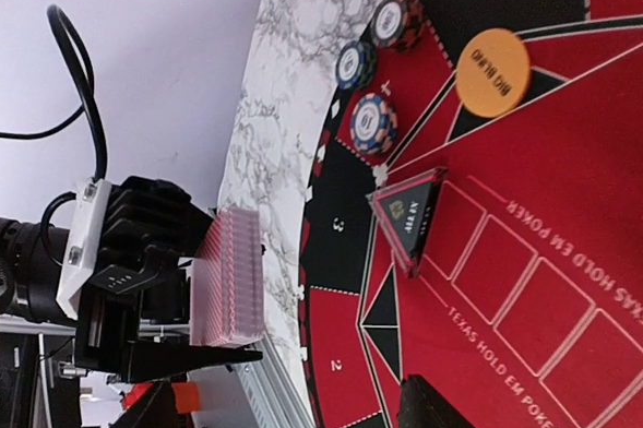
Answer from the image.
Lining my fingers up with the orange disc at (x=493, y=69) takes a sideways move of 10.8 centimetres to the right.
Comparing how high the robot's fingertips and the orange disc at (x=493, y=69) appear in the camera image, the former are lower.
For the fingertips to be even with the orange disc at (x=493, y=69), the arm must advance 11.9 centimetres.
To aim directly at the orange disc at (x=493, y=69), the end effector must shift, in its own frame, up.
